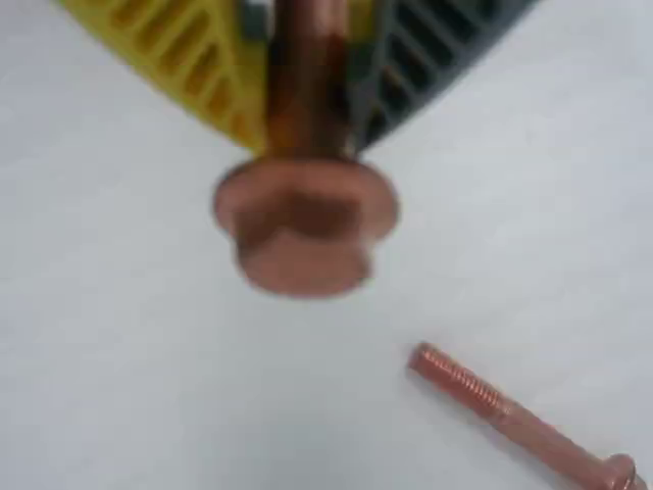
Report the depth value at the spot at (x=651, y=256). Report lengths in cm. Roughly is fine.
24 cm
